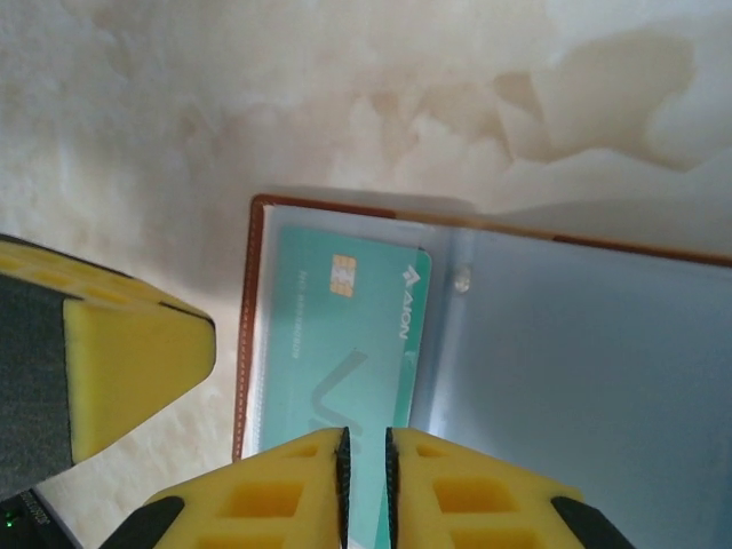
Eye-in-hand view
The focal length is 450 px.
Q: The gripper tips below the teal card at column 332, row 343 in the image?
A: Yes.
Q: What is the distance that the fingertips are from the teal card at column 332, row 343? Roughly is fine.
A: 5 cm, roughly.
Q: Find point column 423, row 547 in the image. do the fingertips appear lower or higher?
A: In the image, the fingertips appear higher than point column 423, row 547.
